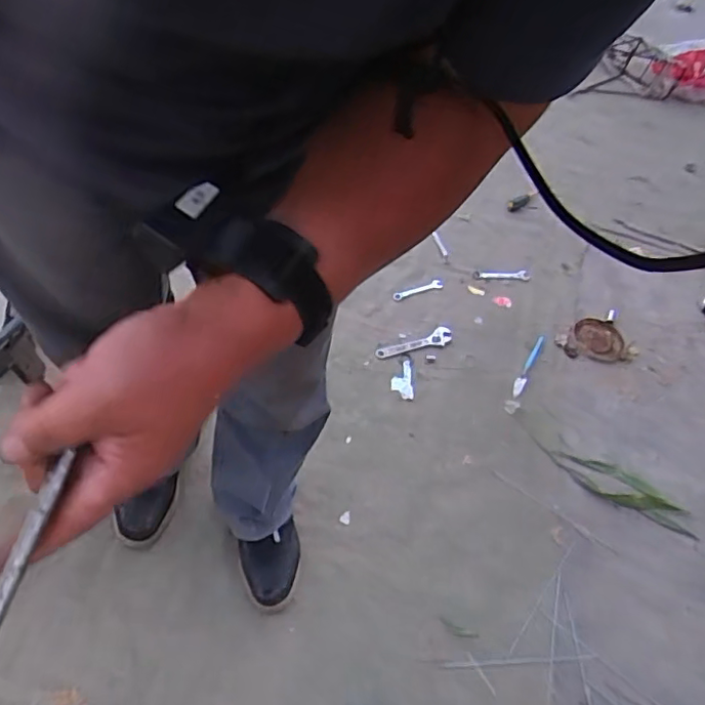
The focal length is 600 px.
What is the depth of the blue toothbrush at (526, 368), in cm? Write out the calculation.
Opposite edges: (541, 336), (513, 398)
Real size across the view ≈ 15.7 cm
Size in the image = √((541 − 513)² + (398 − 336)²) = 68 px
Distance = focal length × real size ÷ size in the image = 600 × 15.7 ÷ 68 = 138.5 cm
